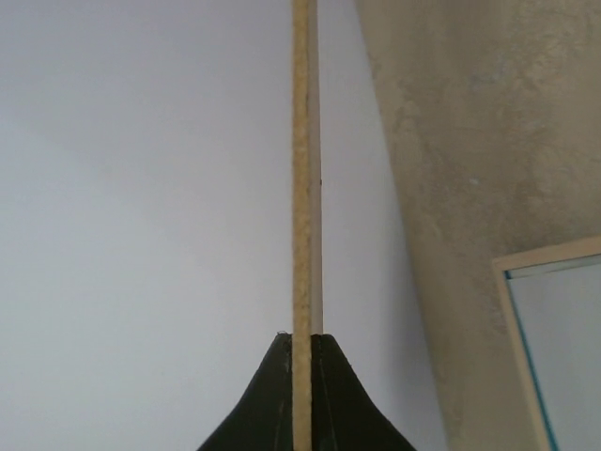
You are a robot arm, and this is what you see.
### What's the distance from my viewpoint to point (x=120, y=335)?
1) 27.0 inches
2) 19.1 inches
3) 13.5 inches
2

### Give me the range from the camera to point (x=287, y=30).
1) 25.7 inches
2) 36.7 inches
1

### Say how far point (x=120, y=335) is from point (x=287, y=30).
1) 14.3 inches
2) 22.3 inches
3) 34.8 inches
2

